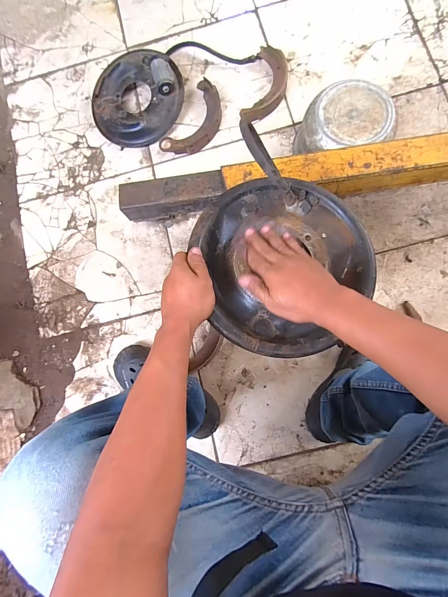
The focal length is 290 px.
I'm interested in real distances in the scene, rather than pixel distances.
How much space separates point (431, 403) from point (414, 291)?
0.518 metres

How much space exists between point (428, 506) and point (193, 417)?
0.375m

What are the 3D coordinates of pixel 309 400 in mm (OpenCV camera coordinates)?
(198, 236, 681)

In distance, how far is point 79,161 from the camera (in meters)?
0.840

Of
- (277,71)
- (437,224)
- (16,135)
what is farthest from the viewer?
(16,135)

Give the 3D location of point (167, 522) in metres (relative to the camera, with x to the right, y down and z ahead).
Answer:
(-0.046, 0.183, 0.241)

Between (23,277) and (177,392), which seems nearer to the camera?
(177,392)

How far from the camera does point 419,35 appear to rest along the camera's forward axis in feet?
2.580

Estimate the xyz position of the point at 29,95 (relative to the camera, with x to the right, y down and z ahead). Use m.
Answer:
(-0.584, -0.607, 0.881)

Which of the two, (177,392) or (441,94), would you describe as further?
(441,94)

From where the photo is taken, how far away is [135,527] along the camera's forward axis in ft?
0.711

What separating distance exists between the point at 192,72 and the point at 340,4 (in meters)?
0.447

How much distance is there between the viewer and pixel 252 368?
70.7 cm

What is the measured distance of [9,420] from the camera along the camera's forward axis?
28.48 inches

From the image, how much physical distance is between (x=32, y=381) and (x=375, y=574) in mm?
794

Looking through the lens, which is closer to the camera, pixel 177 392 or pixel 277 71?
pixel 177 392

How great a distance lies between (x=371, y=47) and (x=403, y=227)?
50.9 cm

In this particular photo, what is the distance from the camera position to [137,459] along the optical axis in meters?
0.247

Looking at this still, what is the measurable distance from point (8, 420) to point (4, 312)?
28.1 cm

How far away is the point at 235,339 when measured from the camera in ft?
1.301

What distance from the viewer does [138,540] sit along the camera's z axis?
0.214 m

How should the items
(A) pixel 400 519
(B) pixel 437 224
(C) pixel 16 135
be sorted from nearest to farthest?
(A) pixel 400 519, (B) pixel 437 224, (C) pixel 16 135

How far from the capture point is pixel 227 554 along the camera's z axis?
0.296 meters
